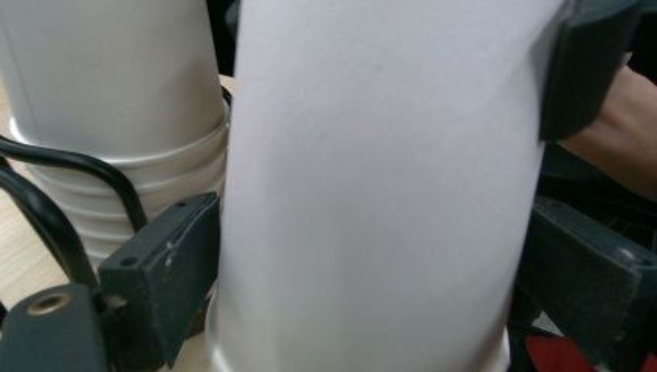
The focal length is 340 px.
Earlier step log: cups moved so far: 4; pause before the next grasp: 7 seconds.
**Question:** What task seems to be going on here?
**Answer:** Handling stacked paper cups

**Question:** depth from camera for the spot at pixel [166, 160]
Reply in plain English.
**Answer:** Maybe 13.7 centimeters.

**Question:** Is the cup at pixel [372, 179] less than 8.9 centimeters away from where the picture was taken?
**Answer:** yep

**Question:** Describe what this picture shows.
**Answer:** A close-up of a white, upside-down paper cup between dark gripper jaws, with a stack of similar cups in a black wire holder on the left and part of a person's arm on the right.

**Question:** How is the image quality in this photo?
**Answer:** The picture is somewhat soft and grainy, with dim lighting and dark areas on the right.

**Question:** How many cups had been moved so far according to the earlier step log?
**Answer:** 4 cups

